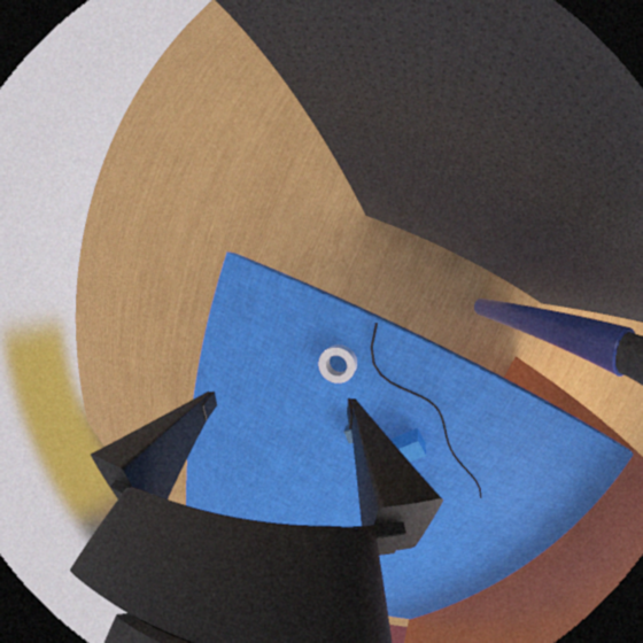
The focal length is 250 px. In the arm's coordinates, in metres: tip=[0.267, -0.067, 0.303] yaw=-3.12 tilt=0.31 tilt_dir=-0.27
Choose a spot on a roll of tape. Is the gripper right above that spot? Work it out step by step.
Roll of tape: at (332, 372)
Where the gripper would land: (346, 339)
Offset right in the picture ≈ -0.016 m
Offset up in the picture ≈ -0.050 m
Picture right, in the arm's axes = (cos(yaw), sin(yaw)) = (cos(-3.12), sin(-3.12)) = (-1.000, -0.022)
Picture up, in the arm's axes = (-sin(yaw), cos(yaw)) = (0.022, -1.000)
Move = offset right · picture right + offset up · picture up = -0.016 · (-1.000, -0.022) + (-0.050) · (0.022, -1.000) = (0.015, 0.050) m
New position = tip + move = (0.267, -0.067) + (0.015, 0.050) = (0.282, -0.017) m
Length of the move = √(0.015² + 0.050²) = 0.052 m
Lined up (within 0.02 m)? 0.052 ≥ 0.02, so no
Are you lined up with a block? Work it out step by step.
Block: at (411, 444)
Where the gripper would land: (346, 339)
Offset right in the picture ≈ 0.115 m
Offset up in the picture ≈ -0.143 m
Picture right, in the arm's axes = (cos(yaw), sin(yaw)) = (cos(-3.12), sin(-3.12)) = (-1.000, -0.022)
Picture up, in the arm's axes = (-sin(yaw), cos(yaw)) = (0.022, -1.000)
Move = offset right · picture right + offset up · picture up = 0.115 · (-1.000, -0.022) + (-0.143) · (0.022, -1.000) = (-0.118, 0.140) m
New position = tip + move = (0.267, -0.067) + (-0.118, 0.140) = (0.149, 0.073) m
Length of the move = √((-0.118)² + 0.140²) = 0.183 m
Lined up (within 0.02 m)? 0.183 ≥ 0.02, so no
